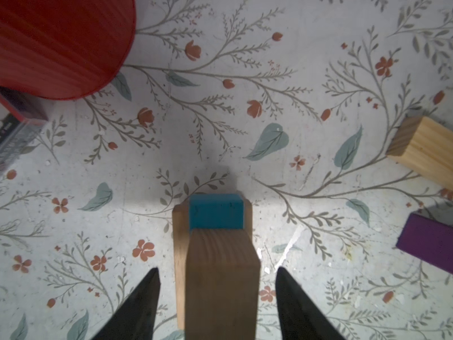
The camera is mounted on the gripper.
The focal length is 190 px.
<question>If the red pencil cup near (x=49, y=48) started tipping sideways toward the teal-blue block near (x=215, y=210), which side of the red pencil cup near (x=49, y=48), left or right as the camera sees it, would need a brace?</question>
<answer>right</answer>
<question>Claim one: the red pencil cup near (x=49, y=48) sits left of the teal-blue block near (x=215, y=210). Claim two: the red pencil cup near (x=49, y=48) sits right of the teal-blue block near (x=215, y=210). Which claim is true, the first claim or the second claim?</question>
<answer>the first claim</answer>
